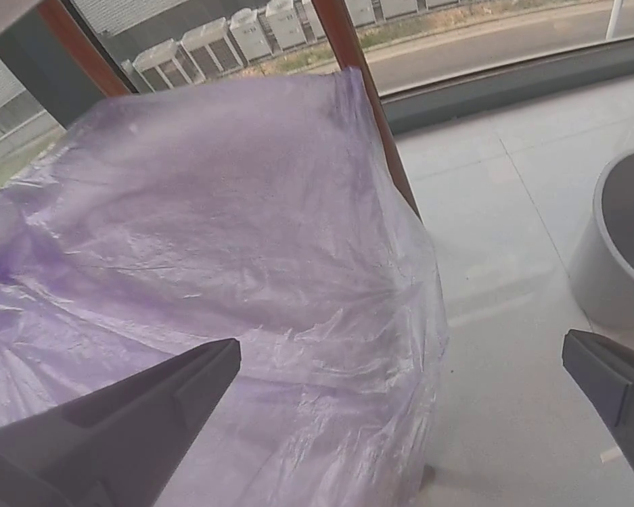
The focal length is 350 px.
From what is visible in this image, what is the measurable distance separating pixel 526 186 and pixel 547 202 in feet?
0.177

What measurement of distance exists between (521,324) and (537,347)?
46mm

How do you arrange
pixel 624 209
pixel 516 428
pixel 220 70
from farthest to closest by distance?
pixel 220 70
pixel 516 428
pixel 624 209

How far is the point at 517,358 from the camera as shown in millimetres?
517

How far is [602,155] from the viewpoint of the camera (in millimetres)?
567

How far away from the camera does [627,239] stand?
0.464m

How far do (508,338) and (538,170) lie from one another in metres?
0.350

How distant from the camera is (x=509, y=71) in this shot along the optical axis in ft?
2.207

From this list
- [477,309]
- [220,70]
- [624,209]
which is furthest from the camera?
[220,70]

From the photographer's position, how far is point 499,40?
0.631 m

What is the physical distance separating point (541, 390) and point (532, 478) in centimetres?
14.0

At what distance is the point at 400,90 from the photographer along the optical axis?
2.480 feet

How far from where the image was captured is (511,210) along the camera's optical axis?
1.994ft

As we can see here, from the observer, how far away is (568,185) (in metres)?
0.578

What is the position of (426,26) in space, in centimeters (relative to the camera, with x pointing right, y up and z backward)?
(21.7, 47.2, -60.8)

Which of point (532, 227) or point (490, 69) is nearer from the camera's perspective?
point (532, 227)

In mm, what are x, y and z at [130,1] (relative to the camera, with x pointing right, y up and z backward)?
(-380, 443, -531)

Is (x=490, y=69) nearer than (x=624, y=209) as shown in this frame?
No

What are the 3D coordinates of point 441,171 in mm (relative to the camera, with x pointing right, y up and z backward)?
(261, 168, -696)

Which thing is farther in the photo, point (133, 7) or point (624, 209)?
point (133, 7)

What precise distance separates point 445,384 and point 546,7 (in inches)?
31.94

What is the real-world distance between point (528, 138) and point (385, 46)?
1.254ft

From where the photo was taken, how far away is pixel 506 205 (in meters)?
0.616
